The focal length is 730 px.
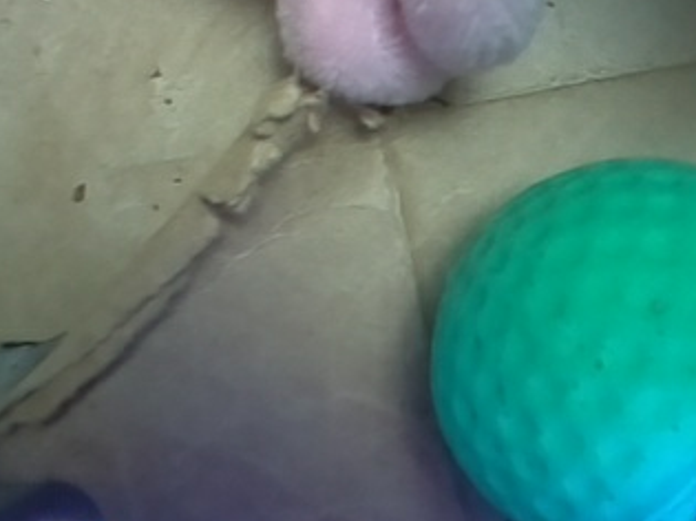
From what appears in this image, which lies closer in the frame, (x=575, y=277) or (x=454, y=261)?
(x=575, y=277)

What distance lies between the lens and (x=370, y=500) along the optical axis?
9.1 cm

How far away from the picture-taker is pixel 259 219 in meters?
0.088

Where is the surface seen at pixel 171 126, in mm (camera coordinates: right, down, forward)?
(-21, -16, 87)

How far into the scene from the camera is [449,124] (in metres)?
0.091

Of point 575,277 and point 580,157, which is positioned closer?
point 575,277

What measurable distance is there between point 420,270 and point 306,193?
1.7cm

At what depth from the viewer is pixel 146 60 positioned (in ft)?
0.285

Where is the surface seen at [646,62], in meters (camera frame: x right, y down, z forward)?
(0.039, -0.026, 0.093)

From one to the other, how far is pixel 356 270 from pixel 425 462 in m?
0.026

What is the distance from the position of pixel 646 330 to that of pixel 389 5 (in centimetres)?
4.0

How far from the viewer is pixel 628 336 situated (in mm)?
69

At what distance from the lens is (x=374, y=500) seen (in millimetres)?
91

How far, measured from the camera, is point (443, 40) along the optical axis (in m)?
0.068

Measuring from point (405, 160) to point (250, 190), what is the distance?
2.1 cm

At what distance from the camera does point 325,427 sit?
0.090m

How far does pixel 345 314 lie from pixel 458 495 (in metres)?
0.027

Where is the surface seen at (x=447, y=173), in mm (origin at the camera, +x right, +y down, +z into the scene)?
(12, -11, 91)

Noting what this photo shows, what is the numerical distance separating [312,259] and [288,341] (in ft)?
0.034

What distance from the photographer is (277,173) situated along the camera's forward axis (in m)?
0.087
